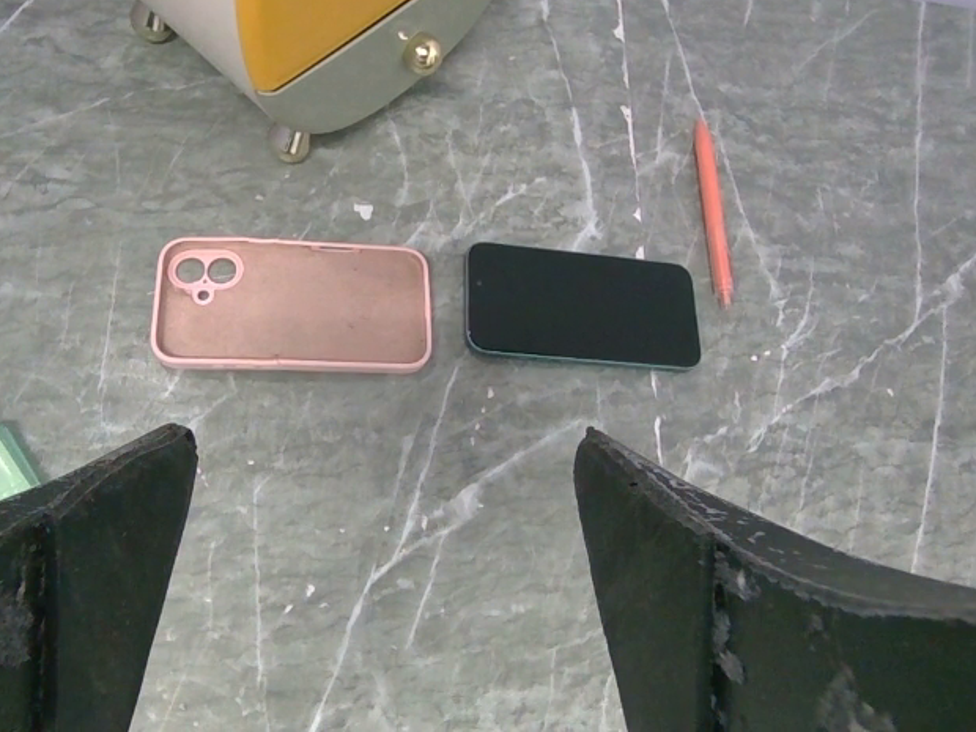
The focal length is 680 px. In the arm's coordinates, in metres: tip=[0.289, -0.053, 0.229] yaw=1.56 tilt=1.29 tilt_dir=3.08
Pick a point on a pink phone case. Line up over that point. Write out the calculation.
Pink phone case: at (266, 303)
Spot straight below the gripper: (328, 555)
Offset right in the picture ≈ -0.042 m
Offset up in the picture ≈ 0.136 m
Picture right, in the arm's axes = (cos(yaw), sin(yaw)) = (cos(1.56), sin(1.56)) = (0.011, 1.000)
Picture up, in the arm's axes = (-sin(yaw), cos(yaw)) = (-1.000, 0.011)
Move = offset right × picture right + offset up × picture up = -0.042 × (0.011, 1.000) + 0.136 × (-1.000, 0.011) = (-0.136, -0.041) m
New position = tip + move = (0.289, -0.053) + (-0.136, -0.041) = (0.153, -0.094) m
Distance to move = √((-0.136)² + (-0.041)²) = 0.142 m
Lined up already (within 0.02 m)? 0.142 ≥ 0.02, so no
